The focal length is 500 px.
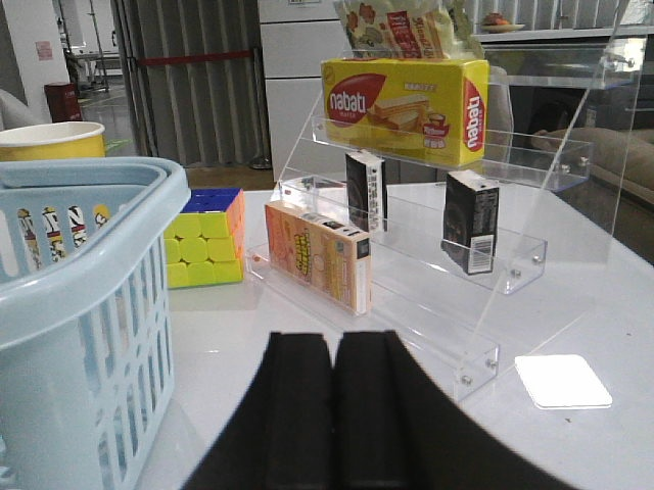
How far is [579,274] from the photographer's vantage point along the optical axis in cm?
56.9

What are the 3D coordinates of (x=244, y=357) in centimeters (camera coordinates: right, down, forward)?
(-7.1, 11.2, 45.2)

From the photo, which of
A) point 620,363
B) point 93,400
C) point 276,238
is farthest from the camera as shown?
point 276,238

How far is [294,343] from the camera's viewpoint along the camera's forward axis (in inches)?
4.09

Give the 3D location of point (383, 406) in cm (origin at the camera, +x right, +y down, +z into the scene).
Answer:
(1.0, 3.0, 8.8)

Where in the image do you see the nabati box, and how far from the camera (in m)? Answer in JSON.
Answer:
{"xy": [404, 94], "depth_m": 0.486}

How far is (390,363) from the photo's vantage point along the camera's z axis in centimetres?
9.9

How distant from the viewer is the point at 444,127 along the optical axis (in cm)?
46.2

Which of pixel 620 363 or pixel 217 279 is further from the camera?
pixel 217 279

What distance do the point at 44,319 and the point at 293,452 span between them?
152 millimetres

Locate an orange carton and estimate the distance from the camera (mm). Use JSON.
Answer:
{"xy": [317, 255], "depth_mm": 517}

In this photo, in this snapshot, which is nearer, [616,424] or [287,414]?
[287,414]

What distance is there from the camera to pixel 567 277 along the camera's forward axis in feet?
1.848

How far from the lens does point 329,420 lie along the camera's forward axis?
0.084 meters

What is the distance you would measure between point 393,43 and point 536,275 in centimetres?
28.1

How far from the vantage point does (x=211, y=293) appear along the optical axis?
567 mm

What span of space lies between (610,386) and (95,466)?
36.5 centimetres

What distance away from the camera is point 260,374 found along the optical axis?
0.095 meters

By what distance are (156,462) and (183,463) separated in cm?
1.8
